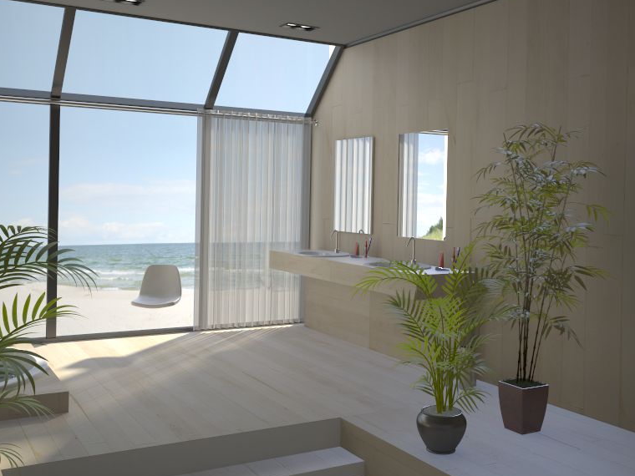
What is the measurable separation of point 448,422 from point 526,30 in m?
2.69

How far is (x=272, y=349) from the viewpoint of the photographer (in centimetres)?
634

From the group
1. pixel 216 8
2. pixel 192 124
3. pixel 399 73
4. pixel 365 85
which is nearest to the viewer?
pixel 216 8

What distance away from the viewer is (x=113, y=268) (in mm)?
16737

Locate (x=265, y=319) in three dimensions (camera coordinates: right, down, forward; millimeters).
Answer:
(-514, 802, 7384)

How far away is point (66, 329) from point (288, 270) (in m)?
11.1

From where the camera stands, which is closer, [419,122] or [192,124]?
[419,122]

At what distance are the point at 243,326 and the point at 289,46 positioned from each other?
1138 cm

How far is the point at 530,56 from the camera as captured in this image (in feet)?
15.9

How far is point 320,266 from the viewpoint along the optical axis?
20.8 feet

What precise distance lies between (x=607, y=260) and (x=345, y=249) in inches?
119

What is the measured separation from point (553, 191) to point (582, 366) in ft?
4.13

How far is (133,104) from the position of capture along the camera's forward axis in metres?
6.68

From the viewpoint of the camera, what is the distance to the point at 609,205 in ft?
14.2

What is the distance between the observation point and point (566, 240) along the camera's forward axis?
3.87 m

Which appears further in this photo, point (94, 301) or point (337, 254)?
point (94, 301)

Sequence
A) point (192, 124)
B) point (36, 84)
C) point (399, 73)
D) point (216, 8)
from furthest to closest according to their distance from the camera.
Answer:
1. point (192, 124)
2. point (36, 84)
3. point (399, 73)
4. point (216, 8)

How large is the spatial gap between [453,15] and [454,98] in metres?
0.64

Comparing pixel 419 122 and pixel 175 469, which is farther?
pixel 419 122

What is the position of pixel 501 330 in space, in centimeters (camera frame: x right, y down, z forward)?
(128, 64, 514)

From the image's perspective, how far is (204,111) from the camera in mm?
6890

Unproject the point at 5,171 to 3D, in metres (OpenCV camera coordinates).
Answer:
(-6.56, -1.41, 15.75)

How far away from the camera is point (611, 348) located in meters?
4.33
